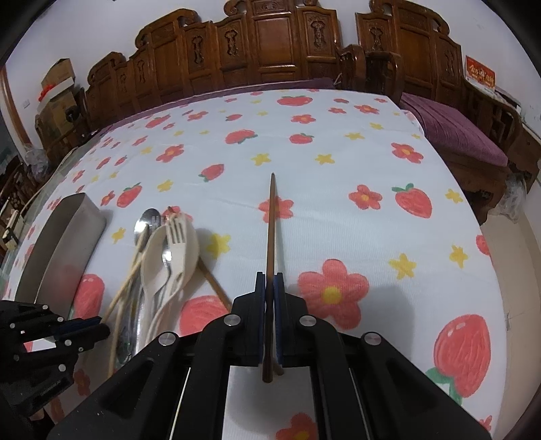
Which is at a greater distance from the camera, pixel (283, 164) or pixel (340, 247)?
Of pixel (283, 164) and pixel (340, 247), the one farther from the camera is pixel (283, 164).

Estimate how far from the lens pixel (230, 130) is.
Pixel (230, 130) has a depth from the camera of 0.336 metres.

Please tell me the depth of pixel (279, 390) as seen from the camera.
From the viewpoint of this photo, pixel (279, 390) is 0.108 metres away.

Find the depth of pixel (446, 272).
From the look of it, pixel (446, 272) is 0.135 metres from the camera.

